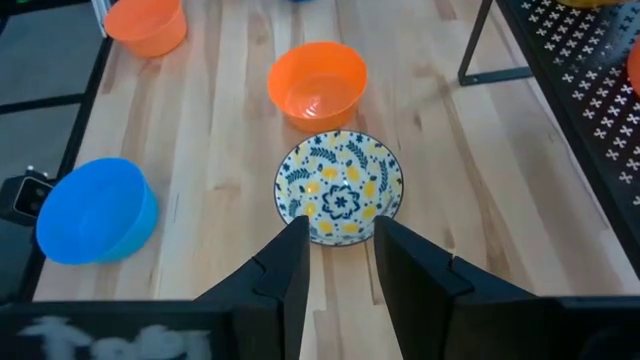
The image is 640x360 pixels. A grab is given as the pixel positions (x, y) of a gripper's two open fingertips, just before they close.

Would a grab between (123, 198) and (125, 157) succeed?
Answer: Yes

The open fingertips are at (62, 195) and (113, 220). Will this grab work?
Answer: Yes

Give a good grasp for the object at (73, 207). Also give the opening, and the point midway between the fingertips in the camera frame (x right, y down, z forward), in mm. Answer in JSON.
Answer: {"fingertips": [[110, 218], [149, 165]], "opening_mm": 73, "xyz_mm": [-218, 15, 377]}

